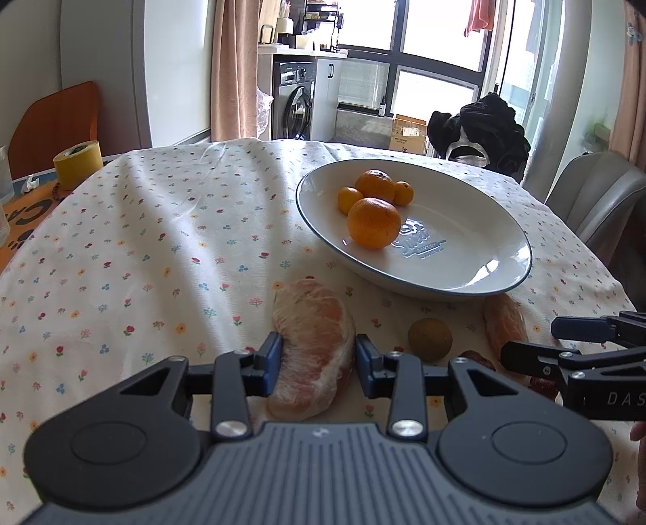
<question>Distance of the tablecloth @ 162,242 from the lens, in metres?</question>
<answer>0.214 m</answer>
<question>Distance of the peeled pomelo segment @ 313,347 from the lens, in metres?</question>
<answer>0.135 m</answer>
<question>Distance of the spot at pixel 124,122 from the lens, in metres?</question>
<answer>0.717 m</answer>
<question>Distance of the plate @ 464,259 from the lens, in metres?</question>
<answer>0.237 m</answer>
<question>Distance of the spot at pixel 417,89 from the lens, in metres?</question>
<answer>2.275 m</answer>
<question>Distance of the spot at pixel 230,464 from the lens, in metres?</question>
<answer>0.048 m</answer>
